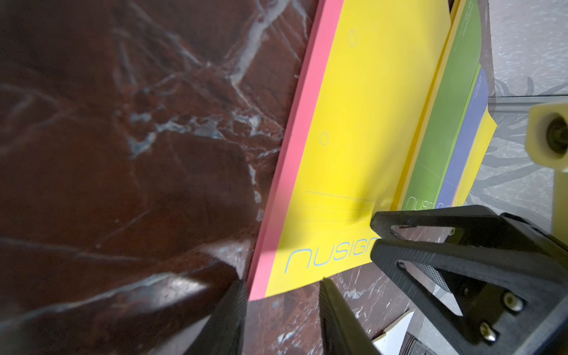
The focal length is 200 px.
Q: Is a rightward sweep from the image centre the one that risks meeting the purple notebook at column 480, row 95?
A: yes
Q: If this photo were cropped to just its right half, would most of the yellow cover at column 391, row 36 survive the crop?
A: yes
